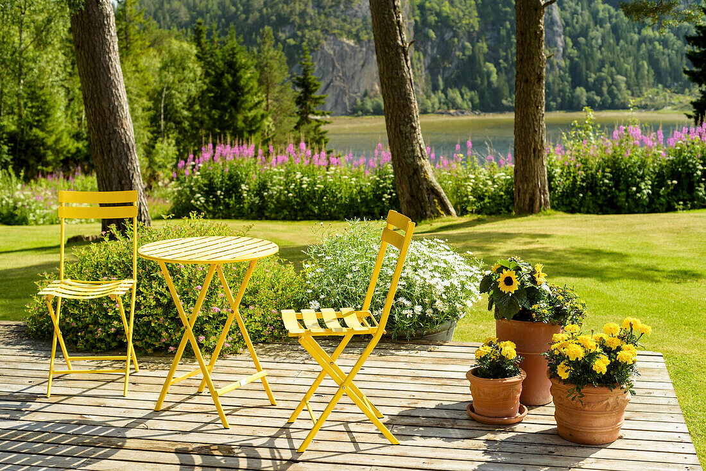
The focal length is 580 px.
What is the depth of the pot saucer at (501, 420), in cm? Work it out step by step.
Endpoints: (467, 413), (527, 414)
True size: about 28.5 cm
Size in pixels = sqrt((527 - 467)^2 + (414 - 413)^2) = 60 px
Distance from the camera = focal length * true size / size in pixels = 580 * 28.5 / 60 = 275.5 cm
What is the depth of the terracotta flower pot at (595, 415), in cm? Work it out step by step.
Endpoints: (552, 397), (631, 397)
True size: about 34.8 cm
Size in pixels = 631 - 552 = 79 px
Distance from the camera = focal length * true size / size in pixels = 580 * 34.8 / 79 = 255.5 cm
